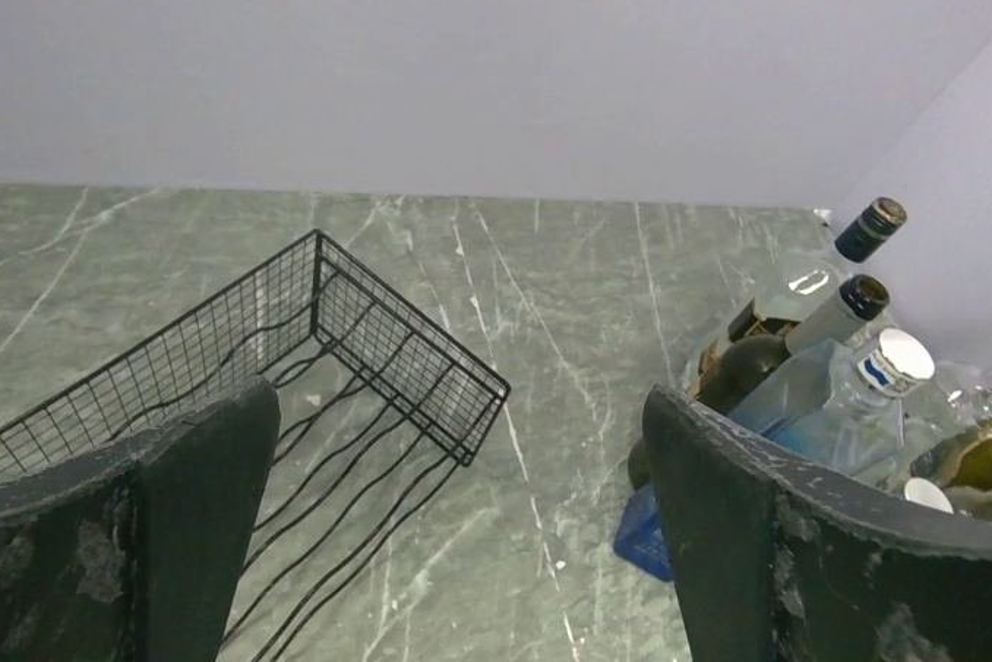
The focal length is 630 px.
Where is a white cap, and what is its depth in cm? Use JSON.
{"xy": [897, 365], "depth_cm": 33.3}
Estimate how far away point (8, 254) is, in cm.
58.0
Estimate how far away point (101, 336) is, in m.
0.555
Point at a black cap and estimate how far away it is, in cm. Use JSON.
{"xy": [862, 292], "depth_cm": 39.5}
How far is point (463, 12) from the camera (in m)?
0.608
